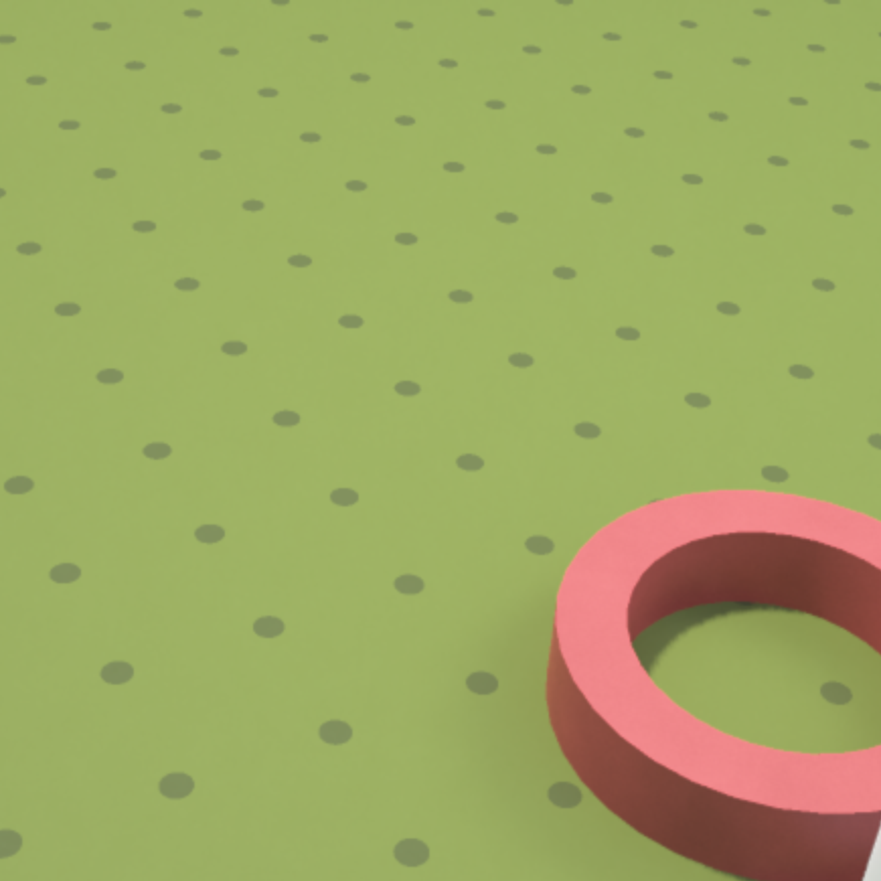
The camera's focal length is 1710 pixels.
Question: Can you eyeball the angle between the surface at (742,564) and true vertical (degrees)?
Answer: approx. 0 degrees

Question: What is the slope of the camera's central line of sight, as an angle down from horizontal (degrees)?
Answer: approx. 37 degrees

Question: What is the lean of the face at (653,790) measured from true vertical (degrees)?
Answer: approx. 0 degrees

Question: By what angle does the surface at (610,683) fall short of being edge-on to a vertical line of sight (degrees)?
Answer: approx. 90 degrees

